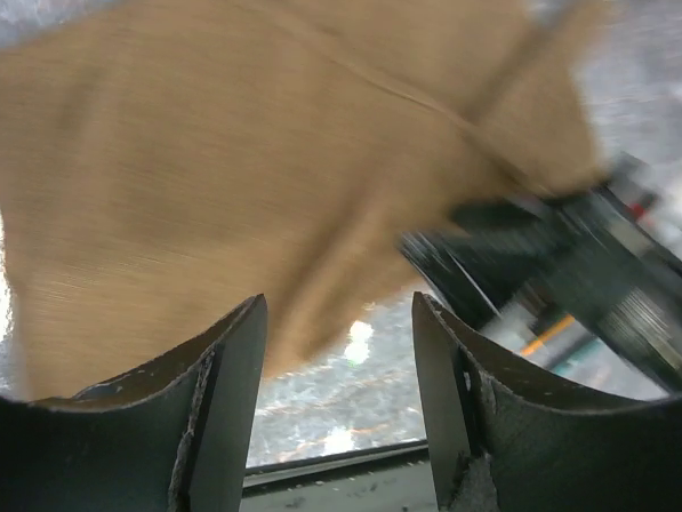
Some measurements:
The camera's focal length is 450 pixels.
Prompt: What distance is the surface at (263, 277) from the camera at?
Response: 0.282 meters or so.

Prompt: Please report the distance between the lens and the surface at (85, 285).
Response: Estimated at 0.235 meters.

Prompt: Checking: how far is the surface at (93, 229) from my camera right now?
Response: Maybe 0.230 meters.

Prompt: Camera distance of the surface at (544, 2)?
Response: Roughly 0.337 meters.

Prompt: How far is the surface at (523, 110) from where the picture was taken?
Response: The surface at (523, 110) sits about 0.354 meters away.

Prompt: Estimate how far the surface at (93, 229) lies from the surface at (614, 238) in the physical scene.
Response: I'd say 0.261 meters.

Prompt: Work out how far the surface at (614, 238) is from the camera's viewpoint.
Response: Around 0.215 meters.

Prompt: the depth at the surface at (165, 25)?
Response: Around 0.223 meters.

